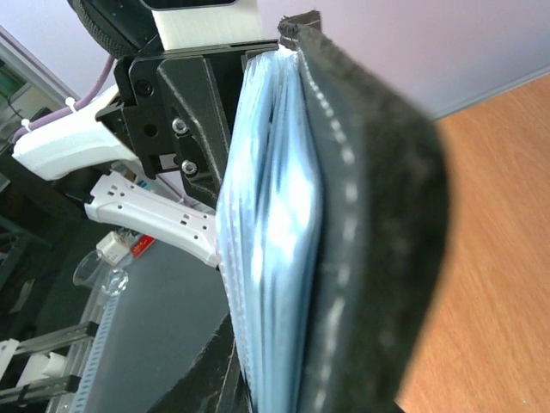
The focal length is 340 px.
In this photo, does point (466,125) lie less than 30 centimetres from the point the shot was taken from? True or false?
false
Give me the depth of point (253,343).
6.4 centimetres
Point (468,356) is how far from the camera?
38.4 centimetres
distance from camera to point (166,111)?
15.4 centimetres
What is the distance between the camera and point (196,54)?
14.3 centimetres
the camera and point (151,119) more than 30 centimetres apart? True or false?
false
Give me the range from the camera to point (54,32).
57.3 centimetres
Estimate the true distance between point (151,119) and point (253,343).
13.6 centimetres
